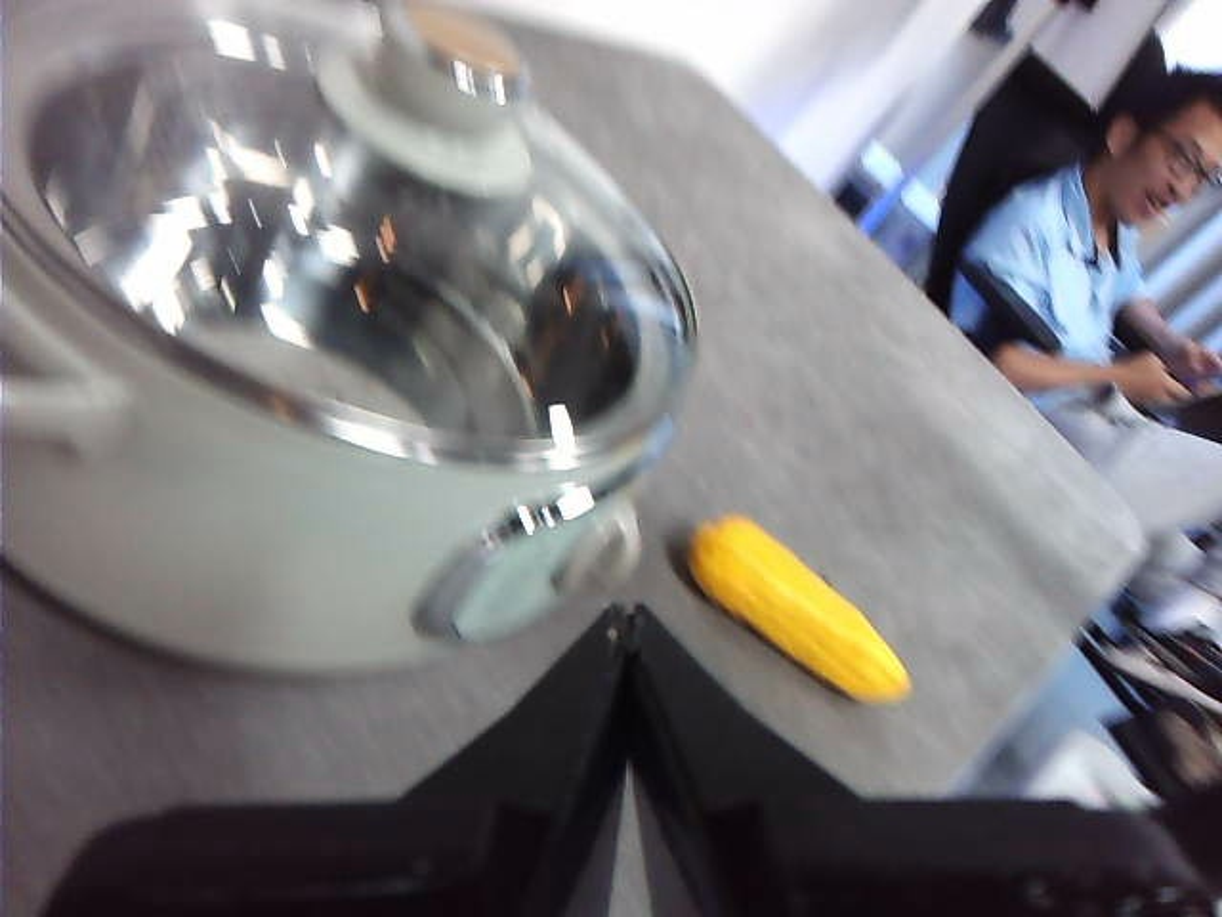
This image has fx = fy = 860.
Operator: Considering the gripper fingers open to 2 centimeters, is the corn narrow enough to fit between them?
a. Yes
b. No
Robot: b
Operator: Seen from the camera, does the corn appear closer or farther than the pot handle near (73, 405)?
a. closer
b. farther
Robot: b
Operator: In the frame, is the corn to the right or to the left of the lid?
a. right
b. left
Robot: a
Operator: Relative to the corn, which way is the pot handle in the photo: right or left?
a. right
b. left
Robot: b
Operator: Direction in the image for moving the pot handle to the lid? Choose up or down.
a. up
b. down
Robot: a
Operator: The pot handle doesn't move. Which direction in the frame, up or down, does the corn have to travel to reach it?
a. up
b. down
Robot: a
